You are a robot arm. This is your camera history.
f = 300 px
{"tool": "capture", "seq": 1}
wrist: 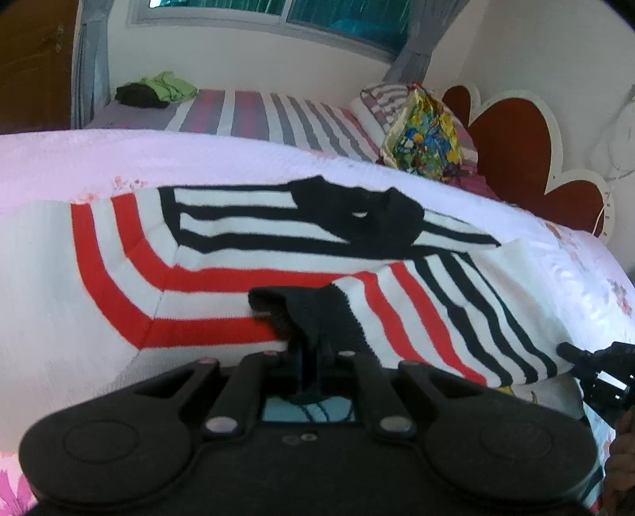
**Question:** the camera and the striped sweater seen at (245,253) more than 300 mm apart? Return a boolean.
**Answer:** false

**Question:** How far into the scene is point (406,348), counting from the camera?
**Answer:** 188 mm

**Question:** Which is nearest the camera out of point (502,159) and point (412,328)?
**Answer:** point (412,328)

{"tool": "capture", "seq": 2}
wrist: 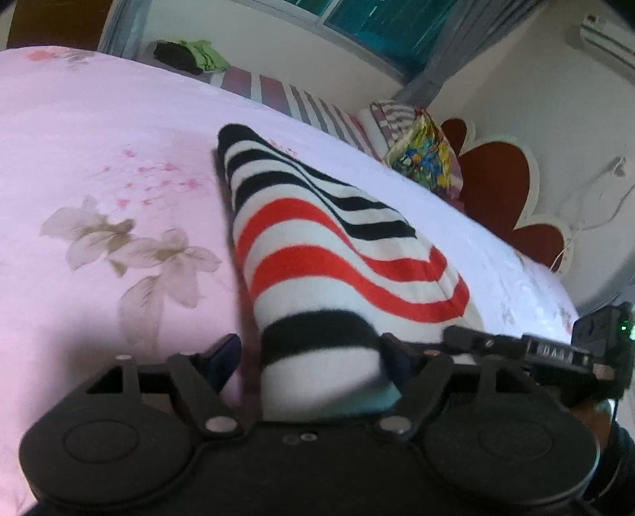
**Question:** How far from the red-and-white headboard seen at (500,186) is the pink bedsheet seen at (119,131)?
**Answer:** 1812 mm

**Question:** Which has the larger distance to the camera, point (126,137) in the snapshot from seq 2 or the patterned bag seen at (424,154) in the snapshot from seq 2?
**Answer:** the patterned bag seen at (424,154) in the snapshot from seq 2

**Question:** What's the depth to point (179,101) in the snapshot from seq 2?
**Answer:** 291 mm

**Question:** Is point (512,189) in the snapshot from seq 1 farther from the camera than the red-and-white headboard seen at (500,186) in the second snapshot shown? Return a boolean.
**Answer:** false

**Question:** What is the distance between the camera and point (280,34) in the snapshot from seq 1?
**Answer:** 1262 mm

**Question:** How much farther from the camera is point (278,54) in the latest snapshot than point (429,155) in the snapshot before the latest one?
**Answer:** 225 mm

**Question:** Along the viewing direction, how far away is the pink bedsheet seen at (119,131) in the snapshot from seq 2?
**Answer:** 206 mm

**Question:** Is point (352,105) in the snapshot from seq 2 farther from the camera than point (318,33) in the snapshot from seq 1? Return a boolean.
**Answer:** true

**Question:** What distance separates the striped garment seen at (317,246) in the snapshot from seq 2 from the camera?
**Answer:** 148 mm

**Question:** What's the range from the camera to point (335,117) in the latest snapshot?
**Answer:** 1557 mm

